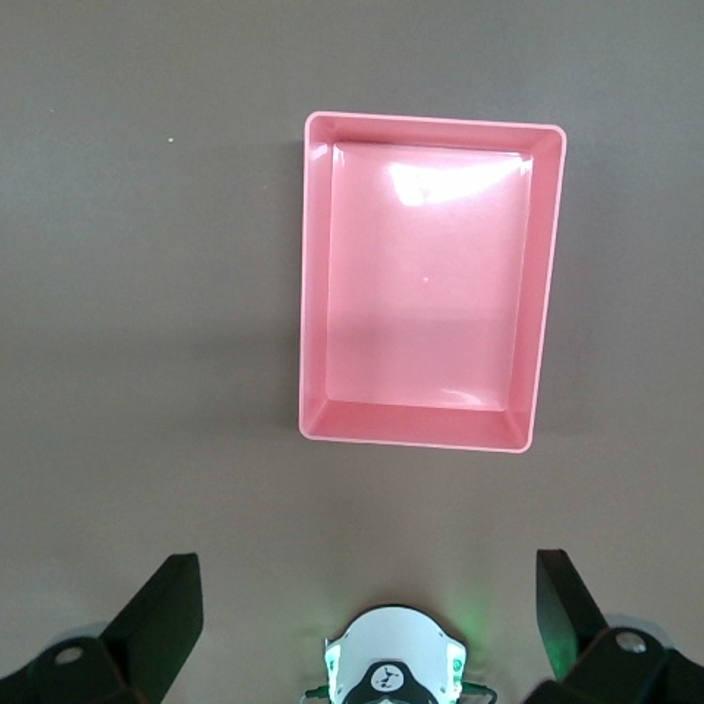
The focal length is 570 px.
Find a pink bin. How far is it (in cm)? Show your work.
Position in the image: (430, 216)
Endpoints: (417, 444), (436, 119)
Size in pixels = √((436 − 417)² + (444 − 119)²) = 326 px
Real size ≈ 32.5 cm
Depth = focal length × real size ÷ size in pixels = 570 × 32.5 ÷ 326 = 56.8 cm
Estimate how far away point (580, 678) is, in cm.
9.4
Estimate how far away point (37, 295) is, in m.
0.666
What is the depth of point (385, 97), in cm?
60.2
